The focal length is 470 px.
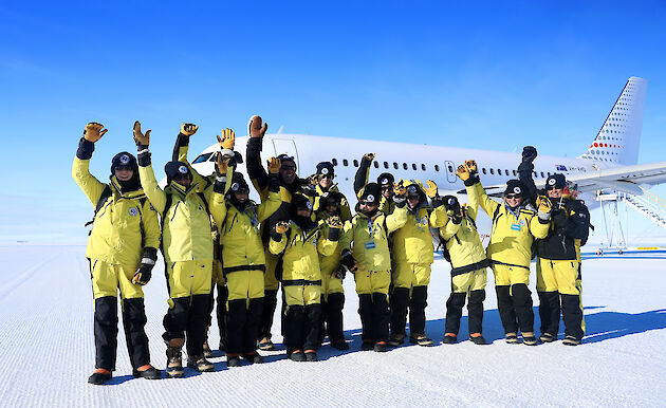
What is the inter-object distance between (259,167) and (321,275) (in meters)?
1.25

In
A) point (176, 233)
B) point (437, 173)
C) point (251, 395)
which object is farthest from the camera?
point (437, 173)

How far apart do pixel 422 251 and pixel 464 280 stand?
1.81 feet

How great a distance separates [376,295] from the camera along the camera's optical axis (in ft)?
15.3

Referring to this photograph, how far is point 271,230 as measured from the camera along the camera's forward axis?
4320 mm

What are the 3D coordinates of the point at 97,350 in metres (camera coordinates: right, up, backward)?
(-1.85, -1.15, -3.71)

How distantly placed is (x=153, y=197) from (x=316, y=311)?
5.79 feet

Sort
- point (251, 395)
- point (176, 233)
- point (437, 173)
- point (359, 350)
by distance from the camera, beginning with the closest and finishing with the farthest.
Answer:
point (251, 395), point (176, 233), point (359, 350), point (437, 173)

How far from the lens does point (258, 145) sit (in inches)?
187

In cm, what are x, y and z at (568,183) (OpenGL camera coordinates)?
(265, 23, -530)

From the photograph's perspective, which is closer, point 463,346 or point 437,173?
point 463,346

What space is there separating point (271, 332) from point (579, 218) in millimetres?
3588

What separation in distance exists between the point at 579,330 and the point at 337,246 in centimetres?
255

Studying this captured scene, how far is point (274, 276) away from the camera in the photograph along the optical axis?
476 cm

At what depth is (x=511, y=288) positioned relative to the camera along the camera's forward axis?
4.91m

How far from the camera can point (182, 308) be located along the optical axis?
3863 millimetres

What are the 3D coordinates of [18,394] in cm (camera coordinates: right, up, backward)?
(-221, -134, -331)

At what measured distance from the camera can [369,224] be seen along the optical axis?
192 inches

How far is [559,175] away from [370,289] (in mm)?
2384

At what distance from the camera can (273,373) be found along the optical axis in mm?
3846

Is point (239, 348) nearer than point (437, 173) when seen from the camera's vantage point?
Yes

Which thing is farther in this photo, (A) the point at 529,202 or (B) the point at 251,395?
(A) the point at 529,202

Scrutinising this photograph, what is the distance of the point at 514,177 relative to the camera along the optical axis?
685 inches
